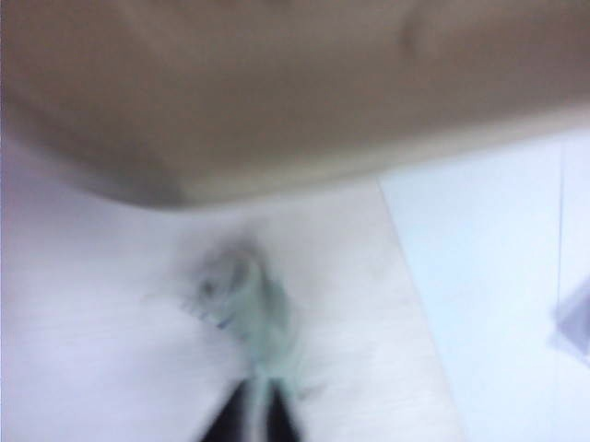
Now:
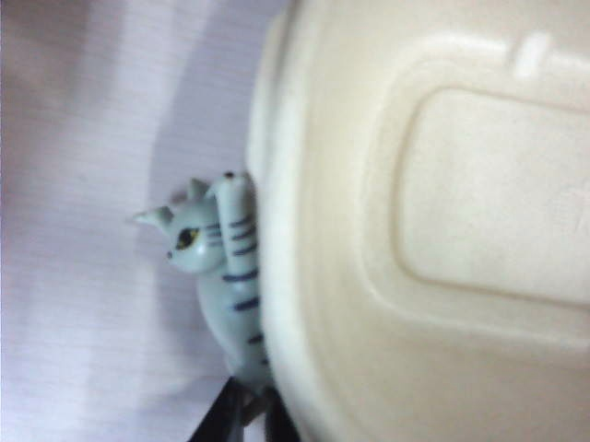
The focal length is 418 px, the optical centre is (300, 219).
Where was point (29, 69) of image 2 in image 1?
out of view
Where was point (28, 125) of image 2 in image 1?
out of view
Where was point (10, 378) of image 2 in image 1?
out of view
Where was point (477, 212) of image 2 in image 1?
out of view
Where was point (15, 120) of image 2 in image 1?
out of view
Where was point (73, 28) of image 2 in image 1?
out of view
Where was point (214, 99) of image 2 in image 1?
out of view
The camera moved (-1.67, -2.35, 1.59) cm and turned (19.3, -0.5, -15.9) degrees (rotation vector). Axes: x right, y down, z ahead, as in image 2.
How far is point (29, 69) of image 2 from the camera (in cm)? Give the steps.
In image 1: out of view, so can't triangulate
Depth by eye: about 10.0 cm
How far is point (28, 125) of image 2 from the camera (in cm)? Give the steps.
In image 1: out of view, so can't triangulate
Depth by eye: about 10.0 cm
